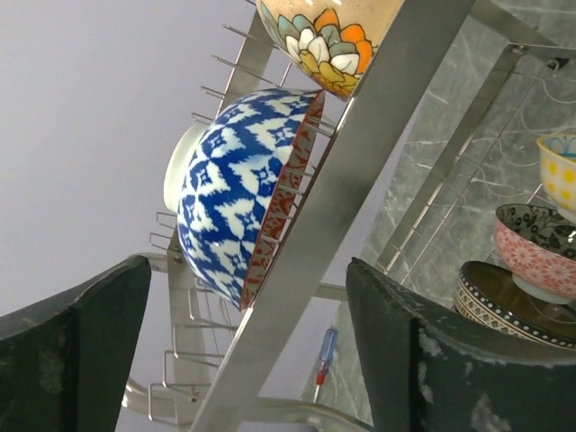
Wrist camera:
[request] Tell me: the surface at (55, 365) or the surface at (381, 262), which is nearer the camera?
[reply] The surface at (55, 365)
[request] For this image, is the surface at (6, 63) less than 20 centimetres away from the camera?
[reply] Nope
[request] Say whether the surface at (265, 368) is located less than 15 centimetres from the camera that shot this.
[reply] Nope
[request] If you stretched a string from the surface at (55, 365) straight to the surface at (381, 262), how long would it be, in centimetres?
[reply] 63.6 centimetres
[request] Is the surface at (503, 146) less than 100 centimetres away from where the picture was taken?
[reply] Yep
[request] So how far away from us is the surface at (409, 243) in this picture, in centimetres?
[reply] 63.0 centimetres
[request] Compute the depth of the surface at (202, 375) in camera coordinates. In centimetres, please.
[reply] 30.2 centimetres
